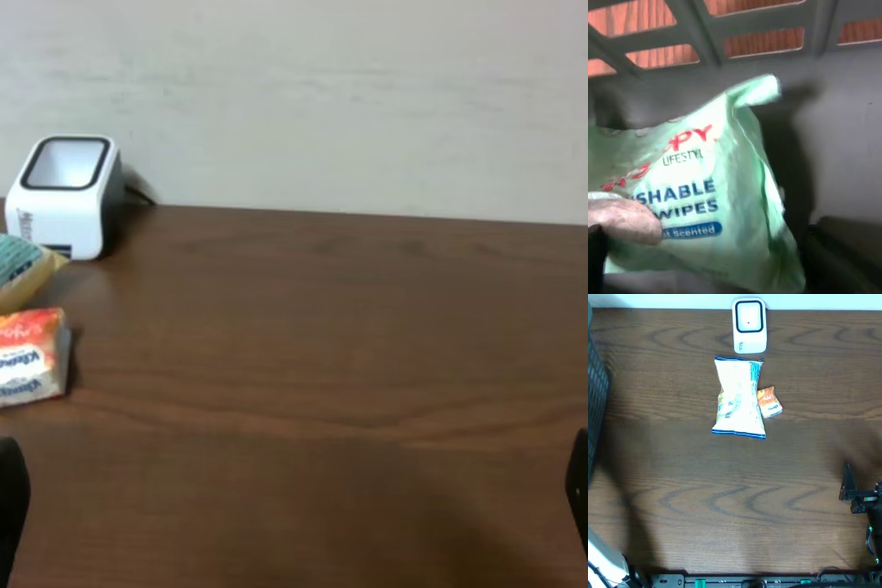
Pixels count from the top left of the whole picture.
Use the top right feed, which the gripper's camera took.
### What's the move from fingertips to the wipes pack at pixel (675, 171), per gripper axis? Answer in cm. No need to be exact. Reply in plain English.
Using the gripper's own axes, the move from the fingertips to the wipes pack at pixel (675, 171) is 1 centimetre left, 3 centimetres up and 0 centimetres back.

